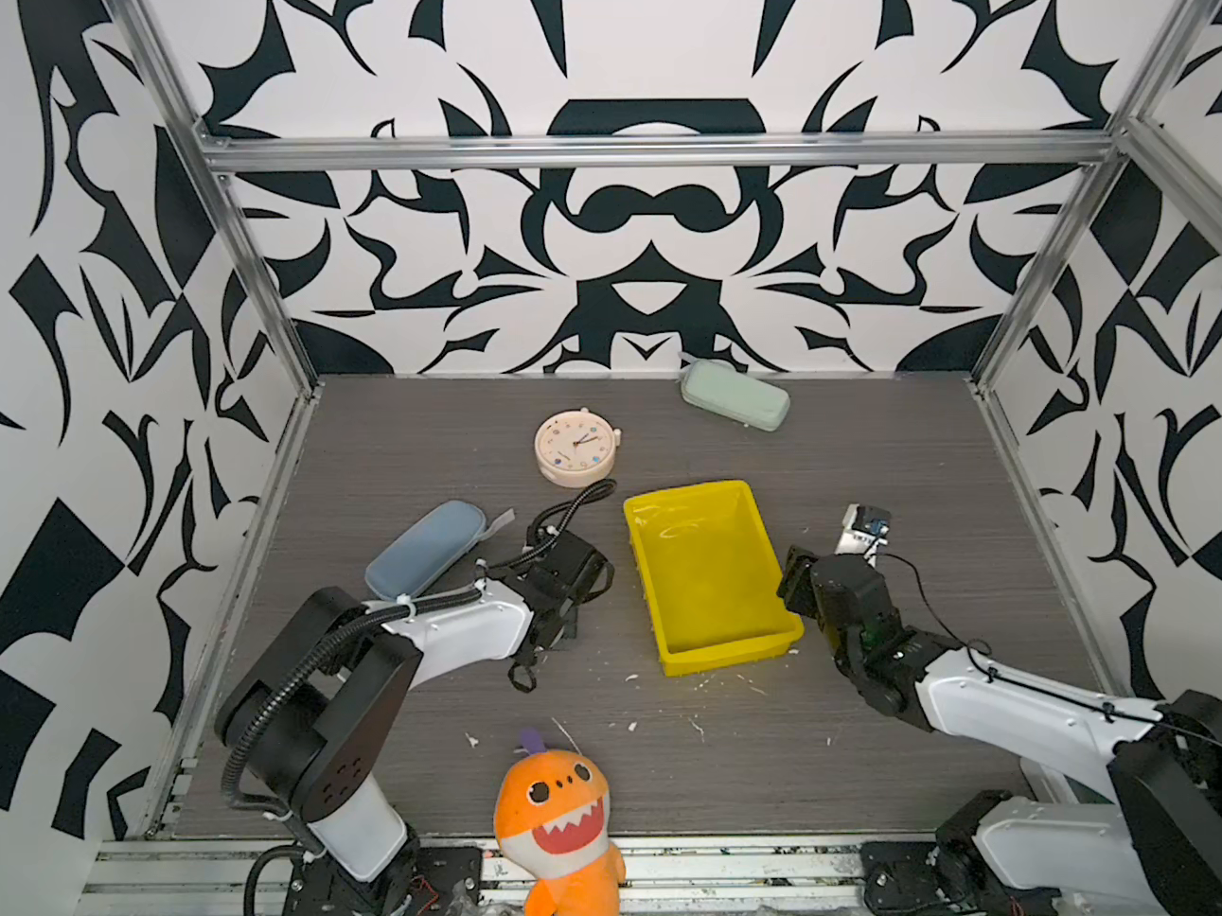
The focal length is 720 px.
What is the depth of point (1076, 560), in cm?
105.2
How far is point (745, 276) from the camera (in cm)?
113.6
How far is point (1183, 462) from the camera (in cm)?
84.5
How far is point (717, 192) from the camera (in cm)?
102.8
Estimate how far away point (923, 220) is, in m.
1.054
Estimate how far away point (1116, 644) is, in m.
0.959
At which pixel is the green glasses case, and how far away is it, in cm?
(759, 405), 116.8 cm
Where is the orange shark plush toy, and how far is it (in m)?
(551, 809), 0.719 m
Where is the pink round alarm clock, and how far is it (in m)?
(575, 449), 1.107 m
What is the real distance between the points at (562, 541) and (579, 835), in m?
0.291
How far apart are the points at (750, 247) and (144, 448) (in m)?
0.864
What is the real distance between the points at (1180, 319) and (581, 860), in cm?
91.1
